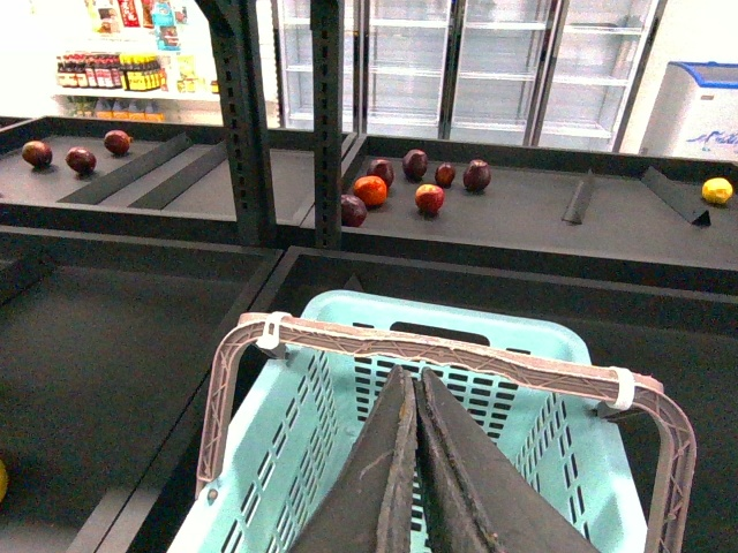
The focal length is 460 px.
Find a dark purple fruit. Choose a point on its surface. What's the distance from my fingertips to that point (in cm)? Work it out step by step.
Where the fingertips would meet: at (414, 365), depth ≈ 10.2 cm
Dark purple fruit: at (416, 160), depth ≈ 142.9 cm
Ahead = object depth - fingertip depth = 142.9 - 10.2 = 132.7 cm
Right of the fingertips ≈ 14.1 cm
Down from the fingertips ≈ -39.6 cm
Total distance = sqrt(ahead^2 + right^2 + down^2) = sqrt(132.7^2 + 14.1^2 + (-39.6)^2) = 139.2 cm
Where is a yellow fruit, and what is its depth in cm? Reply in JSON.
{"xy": [716, 189], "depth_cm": 131.2}
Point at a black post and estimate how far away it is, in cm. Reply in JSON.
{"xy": [326, 229], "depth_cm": 83.9}
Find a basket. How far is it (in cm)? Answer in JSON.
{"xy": [293, 431], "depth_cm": 42.6}
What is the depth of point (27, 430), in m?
0.58
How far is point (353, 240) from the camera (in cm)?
93.3
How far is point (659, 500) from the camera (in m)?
0.25
